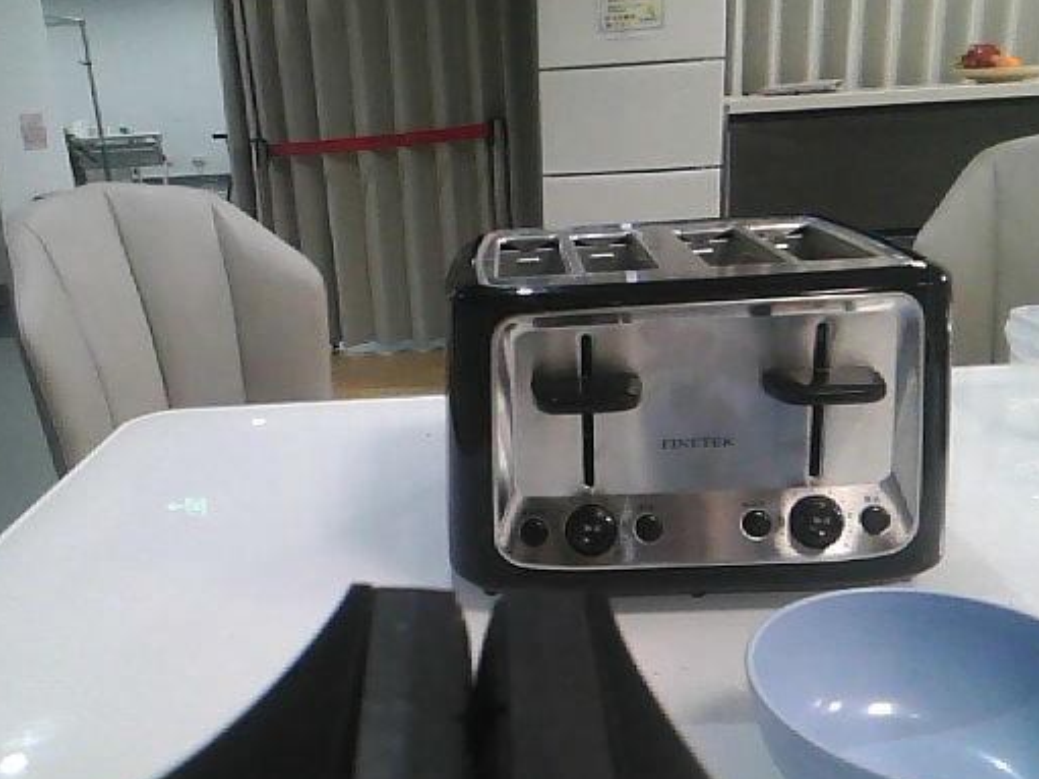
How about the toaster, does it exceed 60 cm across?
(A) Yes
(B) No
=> (B) No
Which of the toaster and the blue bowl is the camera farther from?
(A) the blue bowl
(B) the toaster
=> (B) the toaster
